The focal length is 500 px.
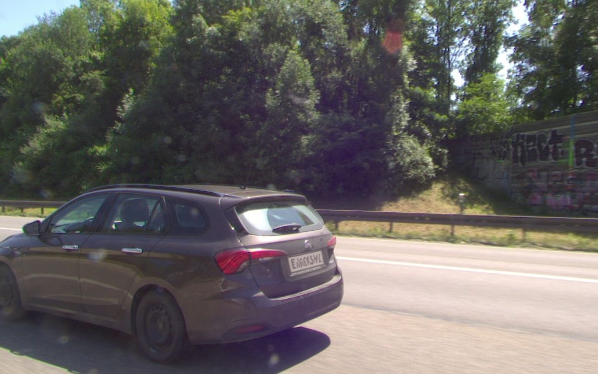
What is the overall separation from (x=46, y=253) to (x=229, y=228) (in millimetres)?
2274

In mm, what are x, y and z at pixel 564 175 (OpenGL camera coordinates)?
(12257, 498, -21922)

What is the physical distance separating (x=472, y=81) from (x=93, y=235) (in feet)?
108

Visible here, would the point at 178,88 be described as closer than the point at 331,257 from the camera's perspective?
No

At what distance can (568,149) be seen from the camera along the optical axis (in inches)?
857

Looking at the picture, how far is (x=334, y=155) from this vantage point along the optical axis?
25.5 metres

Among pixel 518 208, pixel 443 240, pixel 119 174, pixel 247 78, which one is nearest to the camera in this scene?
pixel 443 240

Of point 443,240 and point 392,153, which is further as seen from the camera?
point 392,153

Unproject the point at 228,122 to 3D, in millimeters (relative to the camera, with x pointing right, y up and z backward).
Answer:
(-4209, 3770, -31047)

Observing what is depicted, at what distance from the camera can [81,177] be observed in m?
37.8

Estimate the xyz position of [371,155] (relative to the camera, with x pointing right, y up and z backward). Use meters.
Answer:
(3.66, 1.53, -24.76)

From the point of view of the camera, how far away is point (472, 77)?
33.8m

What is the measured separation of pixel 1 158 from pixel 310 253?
1950 inches

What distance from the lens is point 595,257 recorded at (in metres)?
10.4

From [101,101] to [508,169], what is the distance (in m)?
32.6

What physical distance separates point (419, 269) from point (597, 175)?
1551 cm

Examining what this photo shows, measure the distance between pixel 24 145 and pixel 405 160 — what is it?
3470cm

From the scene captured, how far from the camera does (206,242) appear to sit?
13.8ft

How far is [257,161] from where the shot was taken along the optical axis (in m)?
27.7

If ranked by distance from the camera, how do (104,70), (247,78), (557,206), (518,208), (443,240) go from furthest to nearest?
1. (104,70)
2. (247,78)
3. (518,208)
4. (557,206)
5. (443,240)

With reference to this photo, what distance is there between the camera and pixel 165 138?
32273 mm

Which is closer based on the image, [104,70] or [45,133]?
[45,133]

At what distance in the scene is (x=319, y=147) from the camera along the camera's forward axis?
84.2ft
